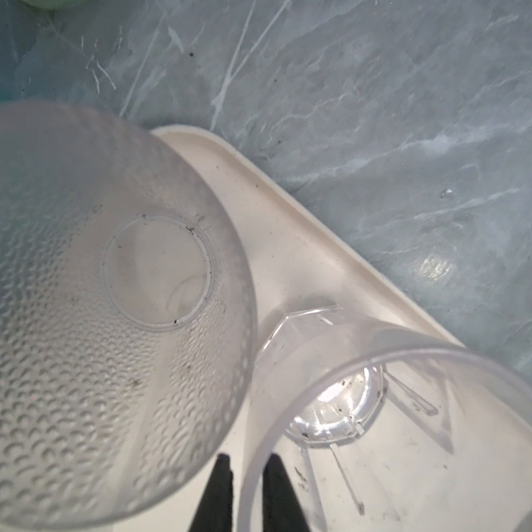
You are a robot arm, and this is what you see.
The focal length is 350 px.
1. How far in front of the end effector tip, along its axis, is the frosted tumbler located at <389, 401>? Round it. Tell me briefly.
The frosted tumbler located at <389, 401>: 0.06 m.
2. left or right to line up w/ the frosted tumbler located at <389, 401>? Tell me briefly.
Easy: right.
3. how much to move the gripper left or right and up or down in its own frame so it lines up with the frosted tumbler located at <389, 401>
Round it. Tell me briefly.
The gripper should go 0.07 m right and 0.04 m down.
